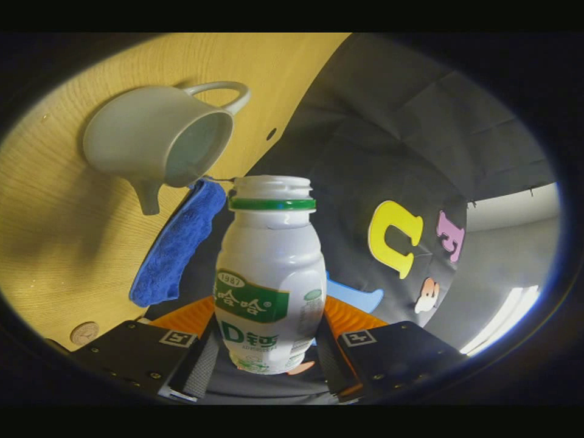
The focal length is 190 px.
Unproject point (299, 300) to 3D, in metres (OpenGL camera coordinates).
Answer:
(0.005, -0.045, -0.082)

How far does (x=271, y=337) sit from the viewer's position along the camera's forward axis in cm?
8.0

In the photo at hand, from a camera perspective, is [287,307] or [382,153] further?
[382,153]

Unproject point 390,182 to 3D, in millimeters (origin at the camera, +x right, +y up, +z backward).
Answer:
(414, 174, -655)

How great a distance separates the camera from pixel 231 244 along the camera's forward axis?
0.274ft

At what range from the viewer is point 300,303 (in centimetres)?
8.3

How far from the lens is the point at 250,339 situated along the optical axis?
3.19 inches

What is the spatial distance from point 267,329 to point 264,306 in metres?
0.018

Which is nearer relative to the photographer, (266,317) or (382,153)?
(266,317)

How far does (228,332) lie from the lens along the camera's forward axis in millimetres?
87

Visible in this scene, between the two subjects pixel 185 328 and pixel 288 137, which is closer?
pixel 185 328

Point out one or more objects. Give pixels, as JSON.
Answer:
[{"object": "blue cloth", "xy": [177, 244]}, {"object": "small round coaster-like disc", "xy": [84, 333]}, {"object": "teapot", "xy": [159, 143]}, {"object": "wooden table", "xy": [56, 244]}, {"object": "water bottle", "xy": [270, 277]}]

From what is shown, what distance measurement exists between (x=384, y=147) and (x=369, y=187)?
225 millimetres

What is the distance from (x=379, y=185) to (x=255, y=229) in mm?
705

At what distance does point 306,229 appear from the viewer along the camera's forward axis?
0.090 m

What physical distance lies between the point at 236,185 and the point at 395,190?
0.752 m

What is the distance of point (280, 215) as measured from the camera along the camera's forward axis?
8.1cm

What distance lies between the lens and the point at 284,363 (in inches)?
3.59
